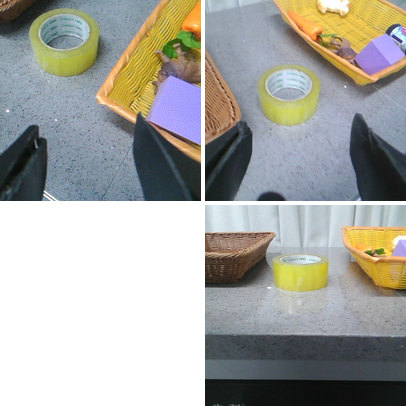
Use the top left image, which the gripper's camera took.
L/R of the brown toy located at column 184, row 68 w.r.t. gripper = right
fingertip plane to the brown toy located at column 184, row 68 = 24.6 centimetres
